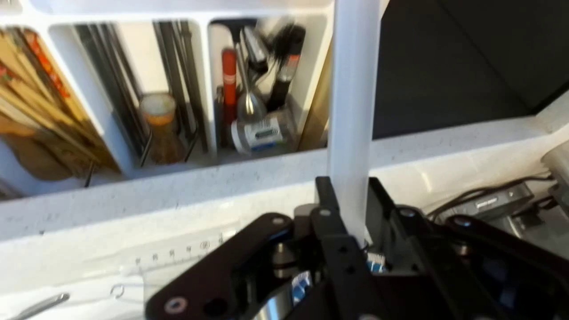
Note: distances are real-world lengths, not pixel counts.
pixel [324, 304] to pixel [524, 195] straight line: 67 cm.
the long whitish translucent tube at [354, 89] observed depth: 16 cm.
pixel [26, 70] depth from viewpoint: 31 cm.
